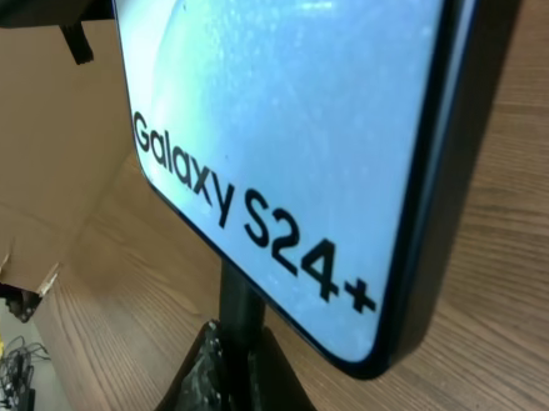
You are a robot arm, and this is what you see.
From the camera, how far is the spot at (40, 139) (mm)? 781
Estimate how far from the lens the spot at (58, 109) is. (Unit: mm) 781
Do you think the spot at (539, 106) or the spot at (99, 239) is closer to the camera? spot at (539, 106)
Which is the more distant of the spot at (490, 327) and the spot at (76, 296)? spot at (76, 296)
